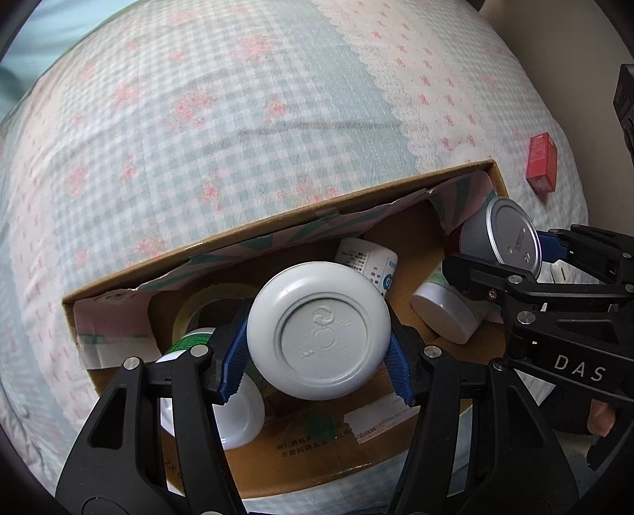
- What's the depth to the white-capped tube seen at column 444, row 313?
- Approx. 169 millimetres.
- Find the distance between the white bottle seen at column 238, row 420 and the camera.
- Approx. 100 millimetres.
- How far away from the viewer does the bed seen at column 198, row 119 sit?
- Approx. 196 millimetres.
- Estimate the distance between the camera and the grey jar seen at column 319, row 331.
- Approx. 78 millimetres.
- Roughly how far is the bed seen at column 198, row 119 from the cardboard box seen at column 277, row 222 in the actual scene?
- Approx. 171 millimetres.
- which is nearer, the metal can seen at column 503, row 234 or the tape roll seen at column 194, row 309
- The metal can.
- What's the range from the camera to the point at column 239, row 84?
- Approx. 203 millimetres.
- Q: distance between the grey jar seen at column 319, row 331 and the point at column 441, row 133?
- Approx. 263 millimetres.
